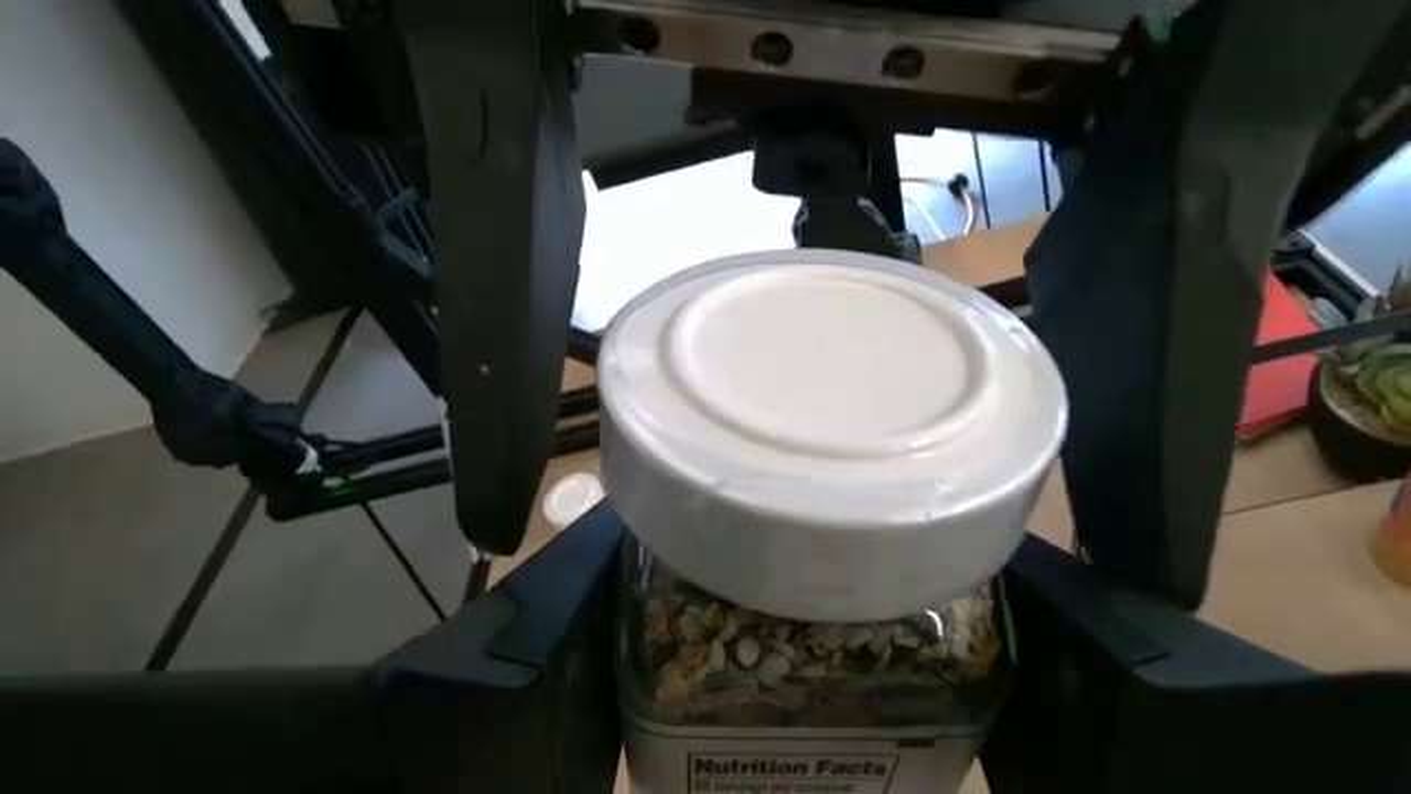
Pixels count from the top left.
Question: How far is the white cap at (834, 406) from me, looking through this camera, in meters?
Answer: 0.064 m or so.

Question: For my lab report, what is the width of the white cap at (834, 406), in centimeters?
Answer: I'd put it at 4.1 cm.

